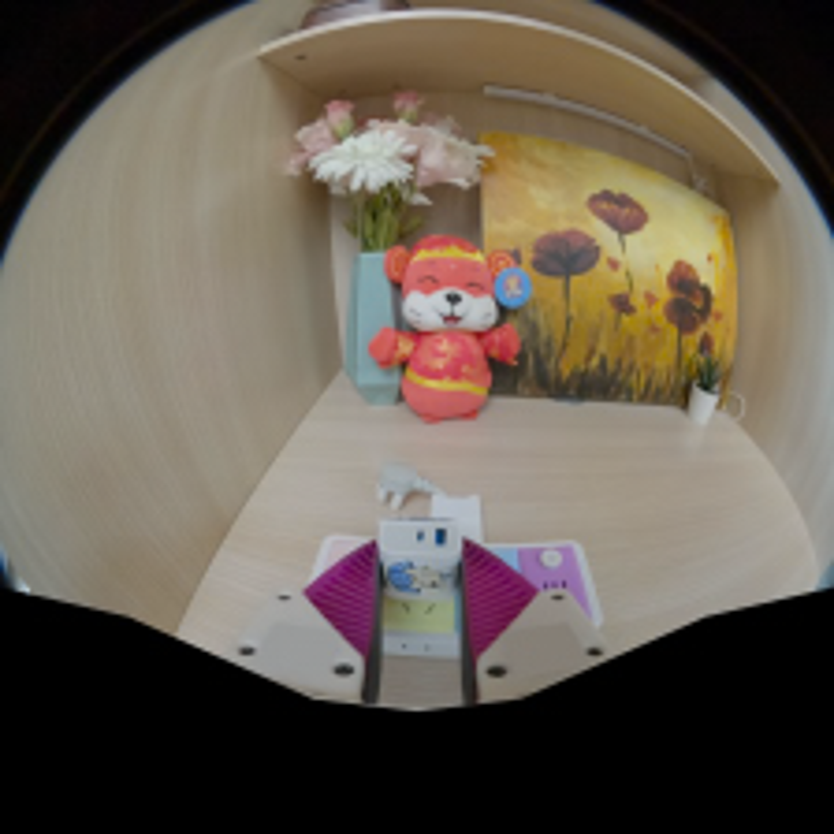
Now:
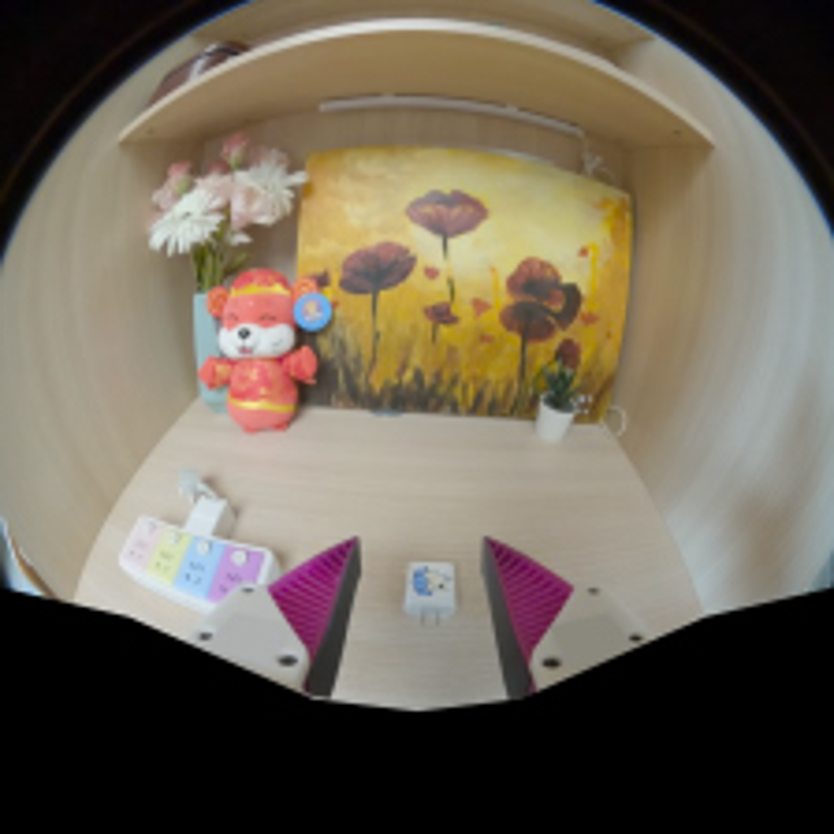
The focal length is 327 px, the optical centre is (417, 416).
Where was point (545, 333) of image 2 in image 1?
[692, 326]
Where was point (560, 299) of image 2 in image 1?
[700, 298]
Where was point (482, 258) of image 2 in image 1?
[649, 256]
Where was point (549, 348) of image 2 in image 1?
[695, 340]
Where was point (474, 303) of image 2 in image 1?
[646, 296]
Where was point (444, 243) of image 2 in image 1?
[620, 239]
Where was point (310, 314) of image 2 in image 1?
[511, 290]
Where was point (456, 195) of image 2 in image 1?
[623, 197]
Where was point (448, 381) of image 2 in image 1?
[627, 368]
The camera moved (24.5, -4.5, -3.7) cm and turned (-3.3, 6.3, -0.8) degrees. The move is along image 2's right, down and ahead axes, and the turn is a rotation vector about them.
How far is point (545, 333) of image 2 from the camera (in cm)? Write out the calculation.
In image 1: (692, 326)
Lens distortion: too large to triangulate
Estimated depth ≈ 48.2 cm
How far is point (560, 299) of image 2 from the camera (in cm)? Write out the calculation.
In image 1: (700, 298)
Lens distortion: too large to triangulate
Estimated depth ≈ 45.8 cm
